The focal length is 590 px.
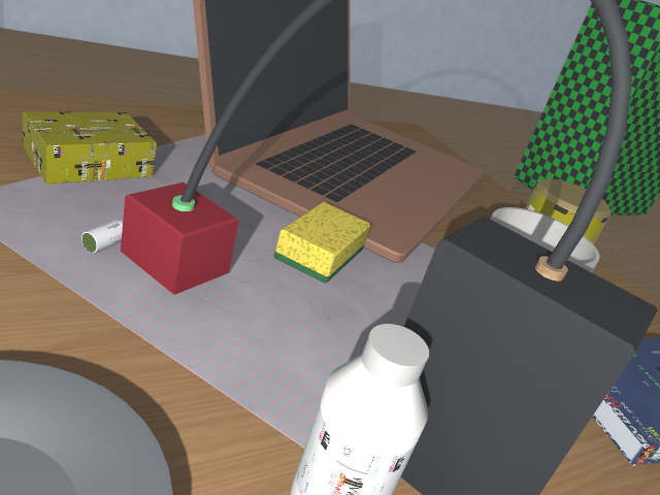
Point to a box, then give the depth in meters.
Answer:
(88, 146), 0.556 meters

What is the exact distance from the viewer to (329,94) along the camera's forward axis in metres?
0.866

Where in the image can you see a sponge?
(322, 241)

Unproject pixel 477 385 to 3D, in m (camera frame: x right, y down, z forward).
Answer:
(0.078, 0.073, 0.310)

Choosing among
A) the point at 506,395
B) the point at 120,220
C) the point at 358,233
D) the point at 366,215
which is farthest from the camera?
the point at 366,215

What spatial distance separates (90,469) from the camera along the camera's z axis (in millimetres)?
308

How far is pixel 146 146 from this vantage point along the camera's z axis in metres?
0.593

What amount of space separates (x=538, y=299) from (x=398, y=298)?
264mm

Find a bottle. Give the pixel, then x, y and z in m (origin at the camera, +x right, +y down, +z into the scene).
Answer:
(367, 419), at (0.018, 0.081, 0.275)

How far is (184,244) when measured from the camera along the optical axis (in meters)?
0.436

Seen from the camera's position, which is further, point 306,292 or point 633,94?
point 633,94

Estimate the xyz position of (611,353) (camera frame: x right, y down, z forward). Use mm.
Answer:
(126, 47, 262)

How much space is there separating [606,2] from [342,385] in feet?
0.693

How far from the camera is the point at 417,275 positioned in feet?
1.905

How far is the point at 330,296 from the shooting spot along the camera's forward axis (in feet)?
1.680

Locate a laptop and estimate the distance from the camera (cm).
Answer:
(315,128), 84.0 cm

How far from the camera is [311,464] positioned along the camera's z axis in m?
0.305

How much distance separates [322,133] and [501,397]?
0.587 metres

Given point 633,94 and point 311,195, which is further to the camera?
point 633,94

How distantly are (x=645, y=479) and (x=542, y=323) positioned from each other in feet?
0.749

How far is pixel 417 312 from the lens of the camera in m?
0.321
